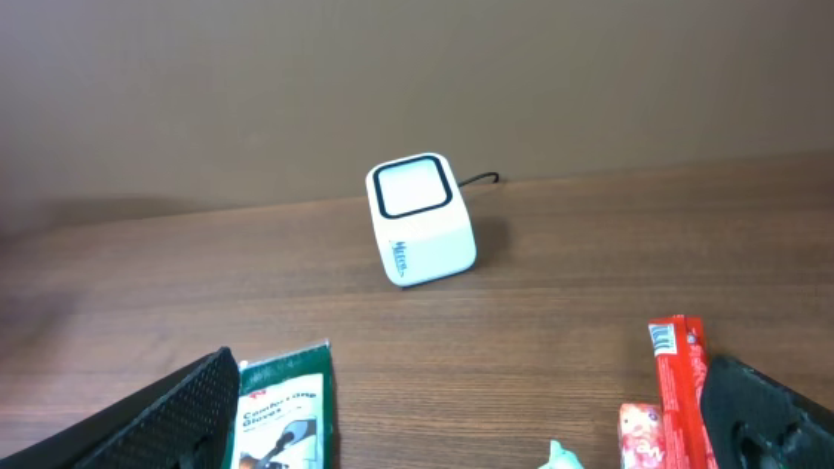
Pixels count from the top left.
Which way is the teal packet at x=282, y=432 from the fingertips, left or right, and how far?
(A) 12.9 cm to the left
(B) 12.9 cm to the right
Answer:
(A) 12.9 cm to the left
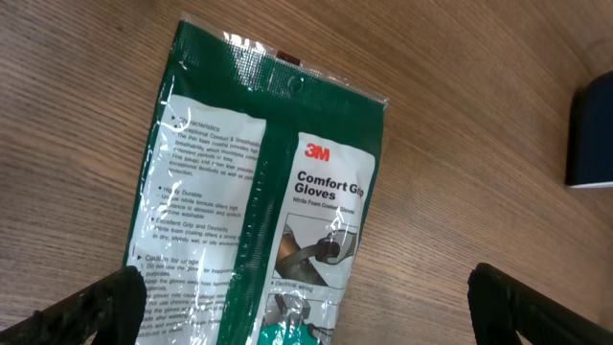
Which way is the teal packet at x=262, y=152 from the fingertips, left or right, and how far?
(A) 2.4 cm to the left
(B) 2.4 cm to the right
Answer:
(A) 2.4 cm to the left
